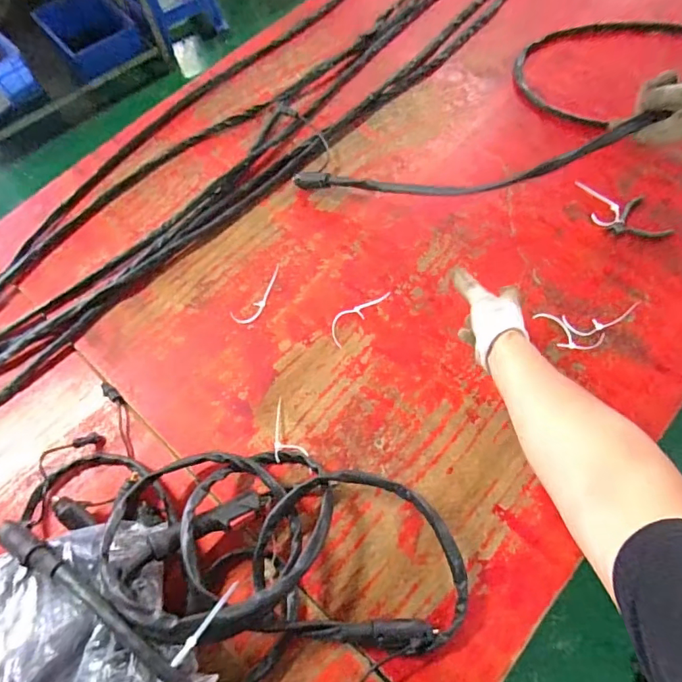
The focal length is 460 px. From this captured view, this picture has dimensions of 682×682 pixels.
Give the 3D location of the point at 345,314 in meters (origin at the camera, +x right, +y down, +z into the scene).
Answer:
(0.008, -0.047, 0.827)

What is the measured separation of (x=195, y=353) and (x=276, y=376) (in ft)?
0.51

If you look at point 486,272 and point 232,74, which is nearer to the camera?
point 486,272

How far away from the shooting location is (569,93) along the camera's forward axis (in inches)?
40.22

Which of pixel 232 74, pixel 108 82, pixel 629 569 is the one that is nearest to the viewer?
pixel 629 569

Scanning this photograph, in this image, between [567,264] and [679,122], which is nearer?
[679,122]

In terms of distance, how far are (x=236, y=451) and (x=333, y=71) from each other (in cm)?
88.1

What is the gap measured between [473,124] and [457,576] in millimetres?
877

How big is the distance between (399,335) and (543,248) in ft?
1.07

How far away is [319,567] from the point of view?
0.66 meters

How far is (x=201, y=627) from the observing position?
1.754 ft

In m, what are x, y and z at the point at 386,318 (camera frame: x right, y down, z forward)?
(0.080, -0.039, 0.824)

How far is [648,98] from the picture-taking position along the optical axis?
594mm

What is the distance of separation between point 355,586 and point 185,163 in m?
0.87

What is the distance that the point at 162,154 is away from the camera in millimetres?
1009

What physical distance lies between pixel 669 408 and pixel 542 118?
645 mm

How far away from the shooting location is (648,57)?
101.0 cm

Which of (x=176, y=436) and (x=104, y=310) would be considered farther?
(x=104, y=310)

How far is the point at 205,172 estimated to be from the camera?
3.189 ft

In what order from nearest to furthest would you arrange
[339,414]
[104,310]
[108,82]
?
[339,414], [104,310], [108,82]

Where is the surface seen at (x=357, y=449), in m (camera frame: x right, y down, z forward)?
(0.025, 0.171, 0.730)

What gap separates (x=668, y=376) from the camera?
2.469 ft

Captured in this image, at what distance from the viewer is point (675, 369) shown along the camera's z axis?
0.75 metres
